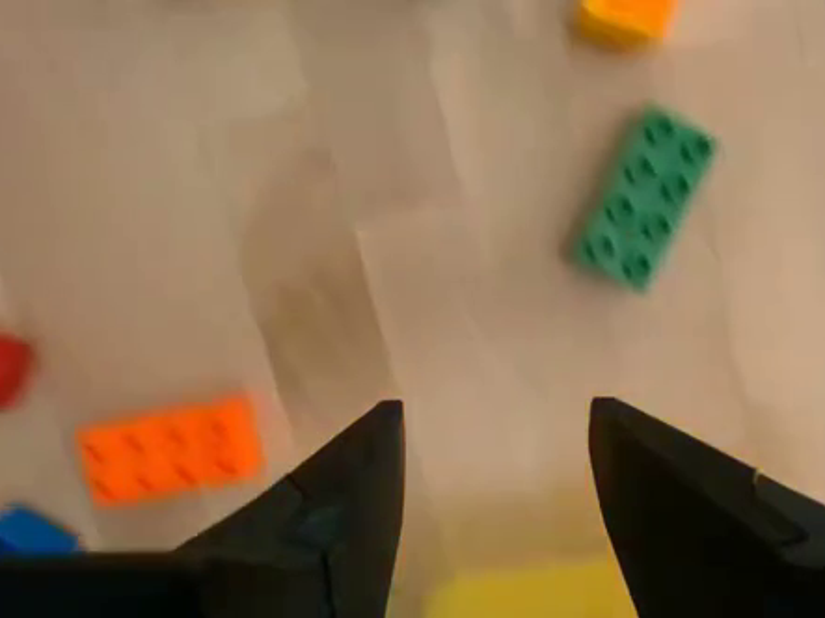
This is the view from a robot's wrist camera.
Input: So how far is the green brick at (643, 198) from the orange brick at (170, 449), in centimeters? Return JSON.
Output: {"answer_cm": 20.5}
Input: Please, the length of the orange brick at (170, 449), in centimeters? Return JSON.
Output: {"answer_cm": 6.7}
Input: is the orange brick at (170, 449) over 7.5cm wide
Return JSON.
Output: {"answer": false}
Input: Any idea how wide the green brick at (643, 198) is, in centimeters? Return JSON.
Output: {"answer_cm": 3.3}
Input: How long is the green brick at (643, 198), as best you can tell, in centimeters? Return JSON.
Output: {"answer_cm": 6.5}
